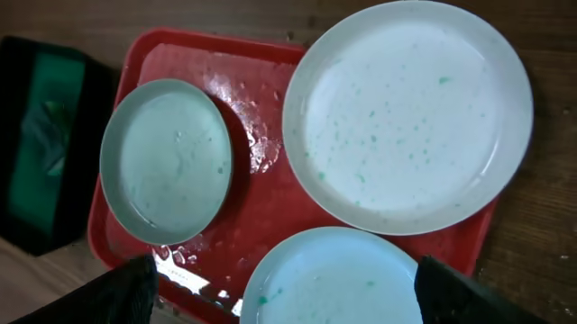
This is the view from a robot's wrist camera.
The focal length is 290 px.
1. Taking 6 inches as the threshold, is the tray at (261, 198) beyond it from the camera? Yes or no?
yes
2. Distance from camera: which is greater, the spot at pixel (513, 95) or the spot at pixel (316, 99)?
the spot at pixel (316, 99)
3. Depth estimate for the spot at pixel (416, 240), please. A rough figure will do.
around 10 inches
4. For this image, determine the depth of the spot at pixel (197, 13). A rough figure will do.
around 14 inches
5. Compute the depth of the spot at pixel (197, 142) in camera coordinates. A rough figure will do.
around 13 inches
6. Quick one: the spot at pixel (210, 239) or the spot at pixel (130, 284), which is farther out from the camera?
the spot at pixel (210, 239)
